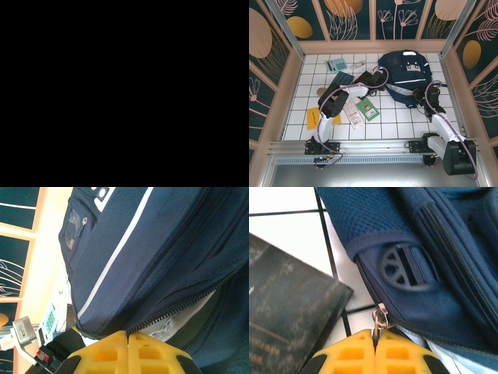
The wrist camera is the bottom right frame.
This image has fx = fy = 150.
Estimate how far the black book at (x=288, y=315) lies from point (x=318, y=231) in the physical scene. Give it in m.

Approximately 0.078 metres.

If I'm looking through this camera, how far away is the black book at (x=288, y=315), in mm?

Approximately 101 millimetres.

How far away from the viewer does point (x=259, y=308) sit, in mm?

Approximately 98 millimetres.

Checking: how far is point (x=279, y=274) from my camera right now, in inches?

Approximately 4.2 inches.

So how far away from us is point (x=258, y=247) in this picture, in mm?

Approximately 108 millimetres.

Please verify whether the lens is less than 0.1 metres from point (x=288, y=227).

No.

